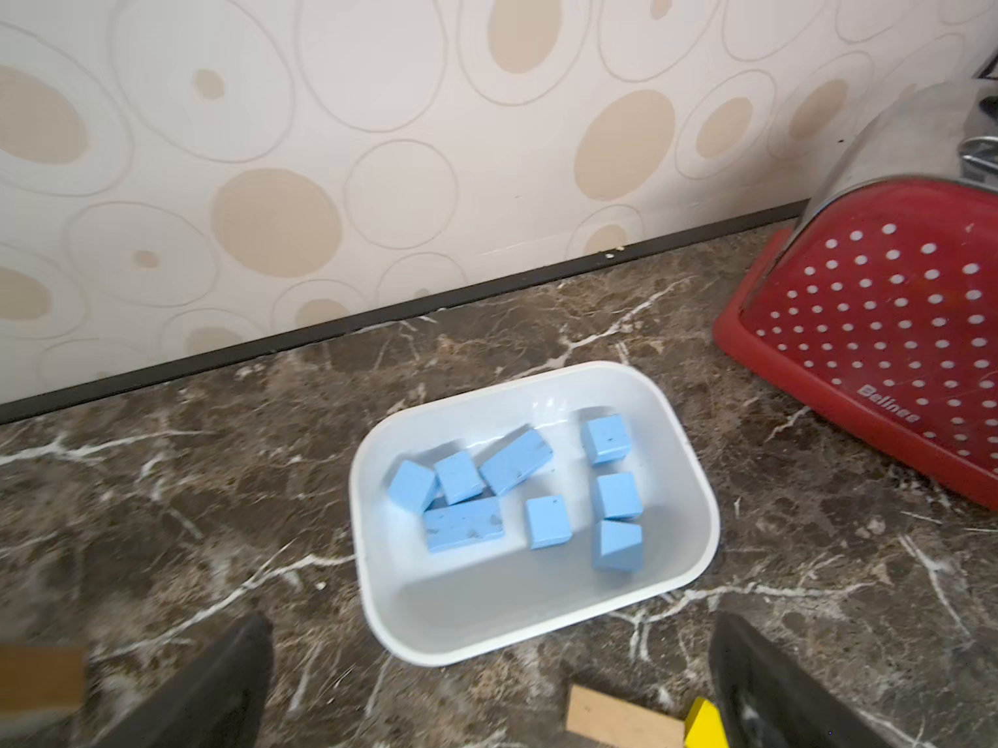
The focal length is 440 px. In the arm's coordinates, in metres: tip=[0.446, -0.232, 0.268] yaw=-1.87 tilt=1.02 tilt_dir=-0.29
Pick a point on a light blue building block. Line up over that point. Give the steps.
Light blue building block: at (545, 509)
Spot straight below the gripper: (495, 663)
Error right in the image: about 0.039 m
Error up in the image: about 0.095 m
Image right, in the arm's axes = (cos(yaw), sin(yaw)) = (cos(-1.87), sin(-1.87)) = (-0.295, -0.956)
Image up, in the arm's axes = (-sin(yaw), cos(yaw)) = (0.956, -0.295)
Move = error right * image right + error up * image up = 0.039 * (-0.295, -0.956) + 0.095 * (0.956, -0.295) = (0.079, -0.065) m
Goal = tip + move = (0.446, -0.232) + (0.079, -0.065) = (0.525, -0.297) m
Distance to move = sqrt(0.079^2 + (-0.065)^2) = 0.102 m
Lined up already (within 0.02 m)? 0.102 >= 0.02, so no
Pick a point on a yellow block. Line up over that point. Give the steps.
Yellow block: at (707, 735)
Spot straight below the gripper: (495, 663)
Error right in the image: about 0.136 m
Error up in the image: about -0.039 m
Image right, in the arm's axes = (cos(yaw), sin(yaw)) = (cos(-1.87), sin(-1.87)) = (-0.295, -0.956)
Image up, in the arm's axes = (-sin(yaw), cos(yaw)) = (0.956, -0.295)
Move = error right * image right + error up * image up = 0.136 * (-0.295, -0.956) + (-0.039) * (0.956, -0.295) = (-0.077, -0.119) m
Goal = tip + move = (0.446, -0.232) + (-0.077, -0.119) = (0.369, -0.351) m
Distance to move = sqrt((-0.077)^2 + (-0.119)^2) = 0.142 m
Lined up already (within 0.02 m)? 0.142 >= 0.02, so no
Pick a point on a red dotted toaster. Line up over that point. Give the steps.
Red dotted toaster: at (929, 311)
Spot straight below the gripper: (495, 663)
Error right in the image: about 0.290 m
Error up in the image: about 0.187 m
Image right, in the arm's axes = (cos(yaw), sin(yaw)) = (cos(-1.87), sin(-1.87)) = (-0.295, -0.956)
Image up, in the arm's axes = (-sin(yaw), cos(yaw)) = (0.956, -0.295)
Move = error right * image right + error up * image up = 0.290 * (-0.295, -0.956) + 0.187 * (0.956, -0.295) = (0.093, -0.332) m
Goal = tip + move = (0.446, -0.232) + (0.093, -0.332) = (0.539, -0.564) m
Distance to move = sqrt(0.093^2 + (-0.332)^2) = 0.345 m
Lined up already (within 0.02 m)? 0.345 >= 0.02, so no
